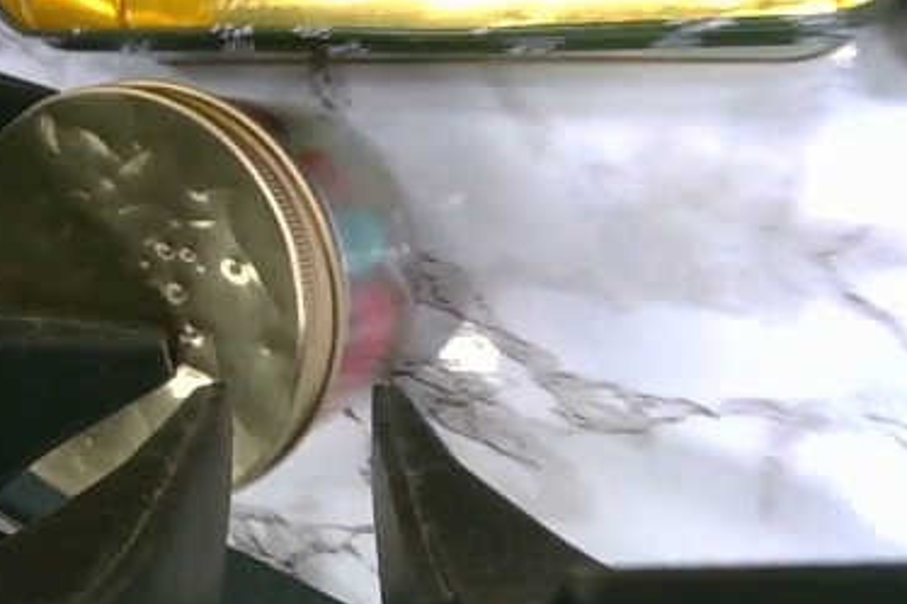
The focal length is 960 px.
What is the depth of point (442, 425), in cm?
22.9
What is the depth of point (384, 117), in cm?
22.4
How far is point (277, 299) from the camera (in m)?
0.164
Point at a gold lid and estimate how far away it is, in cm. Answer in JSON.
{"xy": [134, 197], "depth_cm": 17.4}
